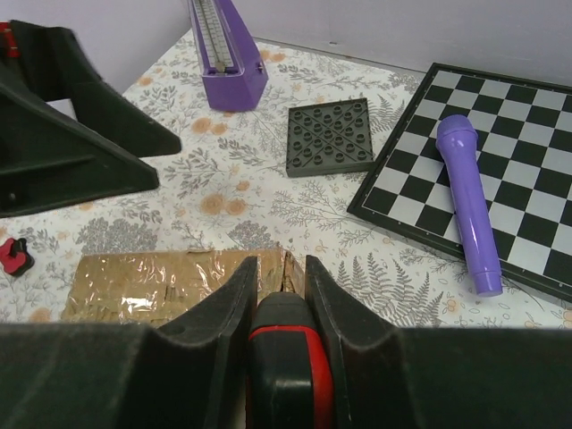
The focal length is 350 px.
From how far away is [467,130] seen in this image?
43.3 centimetres

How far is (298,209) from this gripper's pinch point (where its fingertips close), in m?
0.36

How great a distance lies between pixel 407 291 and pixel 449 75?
360 millimetres

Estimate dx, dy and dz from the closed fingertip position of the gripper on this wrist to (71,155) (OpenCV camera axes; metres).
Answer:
(-0.114, -0.053, 0.038)

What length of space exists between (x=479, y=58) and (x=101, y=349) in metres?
0.66

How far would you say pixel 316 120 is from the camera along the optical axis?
0.56 m

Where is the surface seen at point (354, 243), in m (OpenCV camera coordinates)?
(0.089, 0.033, 0.463)

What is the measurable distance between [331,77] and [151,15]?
45.9cm

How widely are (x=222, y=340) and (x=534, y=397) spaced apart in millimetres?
51

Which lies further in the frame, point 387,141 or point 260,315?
point 387,141

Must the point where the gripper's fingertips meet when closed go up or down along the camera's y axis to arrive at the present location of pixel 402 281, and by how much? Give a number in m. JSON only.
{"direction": "down", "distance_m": 0.057}

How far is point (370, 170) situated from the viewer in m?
0.49

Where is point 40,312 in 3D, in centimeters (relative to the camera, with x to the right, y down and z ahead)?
(-36.3, 13.9, 51.3)

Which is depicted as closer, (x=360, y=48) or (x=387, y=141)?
(x=387, y=141)

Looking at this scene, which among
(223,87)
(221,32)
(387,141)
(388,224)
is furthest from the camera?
(223,87)

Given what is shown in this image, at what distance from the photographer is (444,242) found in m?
0.42

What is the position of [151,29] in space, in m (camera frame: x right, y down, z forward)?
(-0.308, -0.433, 0.794)

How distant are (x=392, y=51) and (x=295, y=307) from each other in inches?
25.04

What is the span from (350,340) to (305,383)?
0.01 meters

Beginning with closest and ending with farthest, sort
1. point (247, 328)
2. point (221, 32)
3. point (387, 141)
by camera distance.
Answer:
point (247, 328) → point (387, 141) → point (221, 32)

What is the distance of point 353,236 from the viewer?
46.8cm

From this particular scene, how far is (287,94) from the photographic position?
2.090 feet

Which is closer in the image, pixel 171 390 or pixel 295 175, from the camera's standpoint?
pixel 171 390

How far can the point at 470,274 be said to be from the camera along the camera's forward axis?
14.89 inches

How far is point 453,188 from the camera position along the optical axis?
0.42m

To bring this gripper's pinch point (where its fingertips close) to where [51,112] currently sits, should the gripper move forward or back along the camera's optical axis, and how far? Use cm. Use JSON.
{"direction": "forward", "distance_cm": 2.9}

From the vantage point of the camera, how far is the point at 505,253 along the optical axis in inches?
15.53
